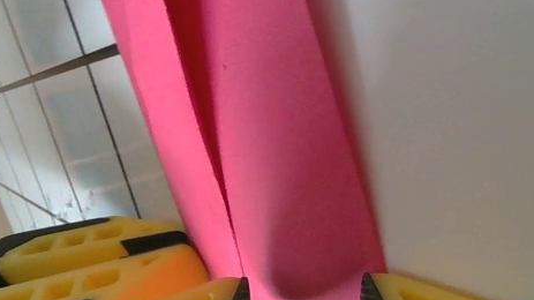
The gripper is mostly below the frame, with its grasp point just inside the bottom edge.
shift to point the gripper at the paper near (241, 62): left 0.5 inches; up 1.7 inches
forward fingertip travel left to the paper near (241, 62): 0.8 inches
